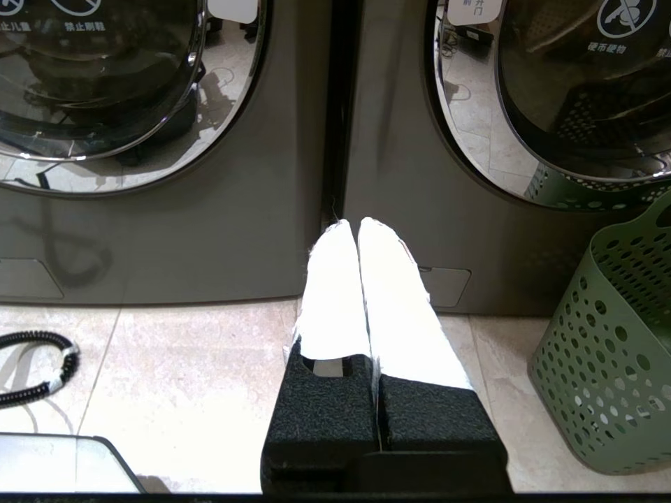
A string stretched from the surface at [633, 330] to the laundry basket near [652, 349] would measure 0.029 m.
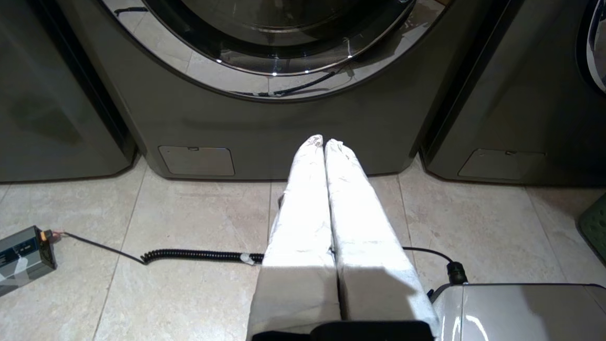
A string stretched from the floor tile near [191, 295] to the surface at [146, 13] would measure 0.537 m.
